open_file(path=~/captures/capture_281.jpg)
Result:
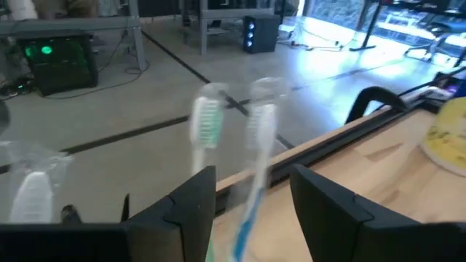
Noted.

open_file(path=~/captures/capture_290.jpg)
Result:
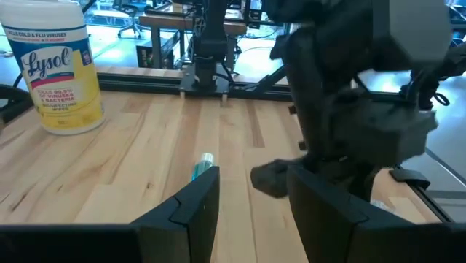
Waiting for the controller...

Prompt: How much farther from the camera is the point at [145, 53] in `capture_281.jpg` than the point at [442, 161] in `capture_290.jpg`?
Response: 1.38 metres

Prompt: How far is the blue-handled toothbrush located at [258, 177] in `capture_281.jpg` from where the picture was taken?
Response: 0.15 metres

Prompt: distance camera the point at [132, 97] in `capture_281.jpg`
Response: 2.34 metres

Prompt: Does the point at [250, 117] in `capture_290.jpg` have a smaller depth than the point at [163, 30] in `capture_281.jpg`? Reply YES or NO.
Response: YES

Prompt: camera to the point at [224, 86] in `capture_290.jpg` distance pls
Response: 0.62 metres

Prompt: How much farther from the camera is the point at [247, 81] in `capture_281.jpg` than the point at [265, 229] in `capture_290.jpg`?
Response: 2.51 metres

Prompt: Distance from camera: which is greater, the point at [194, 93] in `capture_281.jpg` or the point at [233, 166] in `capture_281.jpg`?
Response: the point at [194, 93] in `capture_281.jpg`

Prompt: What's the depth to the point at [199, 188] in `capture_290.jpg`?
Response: 0.08 metres

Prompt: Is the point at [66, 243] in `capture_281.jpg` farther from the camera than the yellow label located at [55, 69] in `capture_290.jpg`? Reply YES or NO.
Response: NO

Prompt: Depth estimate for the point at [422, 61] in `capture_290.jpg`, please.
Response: 0.14 metres

